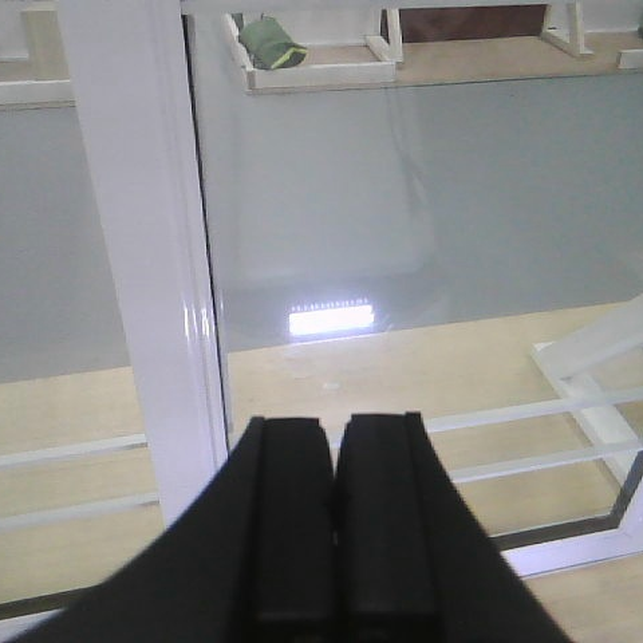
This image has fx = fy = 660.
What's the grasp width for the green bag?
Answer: 4.4 centimetres
